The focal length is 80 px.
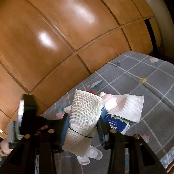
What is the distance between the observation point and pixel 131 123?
18.4 centimetres

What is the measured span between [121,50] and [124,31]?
0.153m

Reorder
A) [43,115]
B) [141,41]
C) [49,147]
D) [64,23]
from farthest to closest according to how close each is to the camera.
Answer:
[141,41] → [43,115] → [64,23] → [49,147]

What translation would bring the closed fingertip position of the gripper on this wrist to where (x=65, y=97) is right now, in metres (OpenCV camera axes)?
(-0.122, 0.014, 0.347)

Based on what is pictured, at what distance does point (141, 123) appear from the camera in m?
0.165

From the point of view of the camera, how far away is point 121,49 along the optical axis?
515mm

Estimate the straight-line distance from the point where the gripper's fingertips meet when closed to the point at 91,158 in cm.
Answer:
15.2

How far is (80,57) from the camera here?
46.5 centimetres

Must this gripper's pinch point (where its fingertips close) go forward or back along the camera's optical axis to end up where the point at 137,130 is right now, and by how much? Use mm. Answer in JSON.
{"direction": "forward", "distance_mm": 33}

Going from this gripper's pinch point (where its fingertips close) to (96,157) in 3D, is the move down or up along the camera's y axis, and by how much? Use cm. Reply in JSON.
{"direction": "down", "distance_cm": 10.5}

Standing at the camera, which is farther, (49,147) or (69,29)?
(69,29)

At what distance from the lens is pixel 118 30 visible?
0.444 m

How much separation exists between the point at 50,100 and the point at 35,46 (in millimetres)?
364

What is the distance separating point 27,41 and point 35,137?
49.1cm

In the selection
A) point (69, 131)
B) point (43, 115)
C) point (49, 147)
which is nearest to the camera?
point (49, 147)

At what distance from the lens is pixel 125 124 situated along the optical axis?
0.554 feet

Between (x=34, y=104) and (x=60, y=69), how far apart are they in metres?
0.360

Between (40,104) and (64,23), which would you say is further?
(40,104)

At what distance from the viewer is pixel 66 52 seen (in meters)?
0.429

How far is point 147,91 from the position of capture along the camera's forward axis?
0.714 ft

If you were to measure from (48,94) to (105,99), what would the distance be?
15.53 inches

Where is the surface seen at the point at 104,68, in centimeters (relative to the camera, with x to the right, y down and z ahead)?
(9.9, -10.6, 46.4)

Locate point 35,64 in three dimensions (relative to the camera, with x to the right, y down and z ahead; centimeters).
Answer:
(-29.0, -13.5, 39.4)

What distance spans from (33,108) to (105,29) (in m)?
0.553

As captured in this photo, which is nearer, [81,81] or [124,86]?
[124,86]

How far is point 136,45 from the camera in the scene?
0.535 meters

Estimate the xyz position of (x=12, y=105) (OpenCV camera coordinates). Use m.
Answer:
(-0.561, 0.132, 0.423)
